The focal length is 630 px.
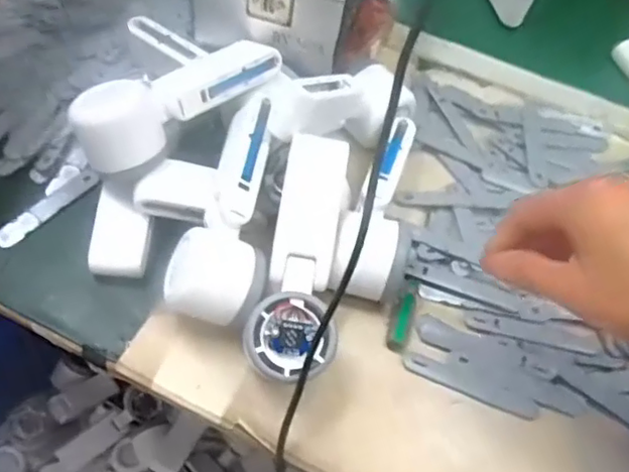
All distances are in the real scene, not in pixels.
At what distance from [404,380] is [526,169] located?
22.7cm

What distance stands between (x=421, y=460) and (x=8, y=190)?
0.364m

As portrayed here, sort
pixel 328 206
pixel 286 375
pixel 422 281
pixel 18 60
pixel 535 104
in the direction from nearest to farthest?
1. pixel 286 375
2. pixel 328 206
3. pixel 422 281
4. pixel 18 60
5. pixel 535 104

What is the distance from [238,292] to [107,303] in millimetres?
103

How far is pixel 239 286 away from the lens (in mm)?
421

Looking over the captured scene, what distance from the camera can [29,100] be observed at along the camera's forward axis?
52.0 cm

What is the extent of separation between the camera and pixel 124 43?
1.838 feet

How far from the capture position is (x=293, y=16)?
492 mm

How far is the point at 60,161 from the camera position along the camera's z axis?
0.502 meters

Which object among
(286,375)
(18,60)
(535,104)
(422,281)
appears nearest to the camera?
(286,375)

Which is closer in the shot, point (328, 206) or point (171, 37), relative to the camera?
point (328, 206)

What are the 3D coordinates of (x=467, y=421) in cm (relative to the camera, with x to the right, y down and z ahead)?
(10.4, 12.6, 43.1)

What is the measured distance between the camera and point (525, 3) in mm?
644

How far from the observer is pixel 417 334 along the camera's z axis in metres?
0.459

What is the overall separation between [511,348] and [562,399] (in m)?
0.047

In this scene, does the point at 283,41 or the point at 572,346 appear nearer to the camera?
the point at 572,346

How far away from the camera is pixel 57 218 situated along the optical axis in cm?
48.0

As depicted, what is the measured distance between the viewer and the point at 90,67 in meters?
0.543

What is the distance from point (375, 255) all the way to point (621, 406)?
0.639ft

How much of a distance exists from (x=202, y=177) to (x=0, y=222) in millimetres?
159

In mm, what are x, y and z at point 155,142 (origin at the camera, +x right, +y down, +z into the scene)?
(-115, -67, 454)

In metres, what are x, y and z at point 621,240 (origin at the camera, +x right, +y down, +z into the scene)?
(0.145, 0.003, 0.309)

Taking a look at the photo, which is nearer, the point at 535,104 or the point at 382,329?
the point at 382,329
